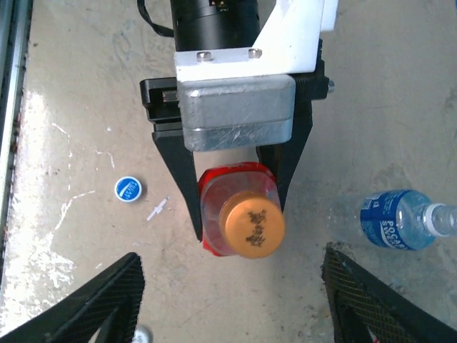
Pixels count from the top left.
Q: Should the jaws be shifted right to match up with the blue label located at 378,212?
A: Yes
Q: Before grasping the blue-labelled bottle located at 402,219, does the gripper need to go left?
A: No
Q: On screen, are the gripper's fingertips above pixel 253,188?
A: No
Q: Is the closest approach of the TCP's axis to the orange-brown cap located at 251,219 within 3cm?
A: Yes
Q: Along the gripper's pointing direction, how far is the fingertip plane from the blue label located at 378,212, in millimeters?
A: 174mm
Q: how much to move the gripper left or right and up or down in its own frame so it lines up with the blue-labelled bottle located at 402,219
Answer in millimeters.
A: Right: 170mm, down: 100mm
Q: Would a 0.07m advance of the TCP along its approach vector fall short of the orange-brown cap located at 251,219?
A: No
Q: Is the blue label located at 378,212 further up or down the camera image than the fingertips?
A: Up
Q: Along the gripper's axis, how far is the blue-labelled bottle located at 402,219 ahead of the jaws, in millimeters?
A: 156mm
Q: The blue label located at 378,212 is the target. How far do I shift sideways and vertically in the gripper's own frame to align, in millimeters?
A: Right: 156mm, down: 104mm
